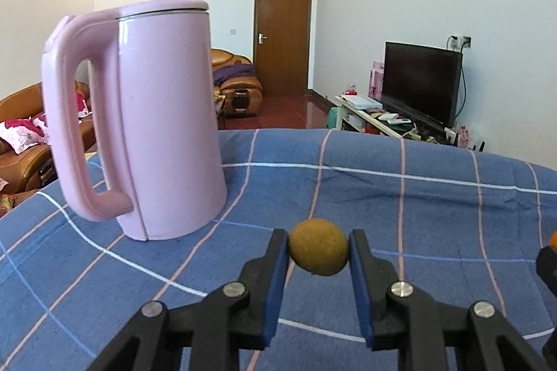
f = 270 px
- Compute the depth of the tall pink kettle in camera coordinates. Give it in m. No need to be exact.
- 0.19 m
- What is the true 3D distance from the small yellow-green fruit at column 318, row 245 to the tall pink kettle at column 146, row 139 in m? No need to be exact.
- 0.17 m
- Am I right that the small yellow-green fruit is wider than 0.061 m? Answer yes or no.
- no
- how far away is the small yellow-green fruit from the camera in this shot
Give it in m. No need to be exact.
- 0.11 m
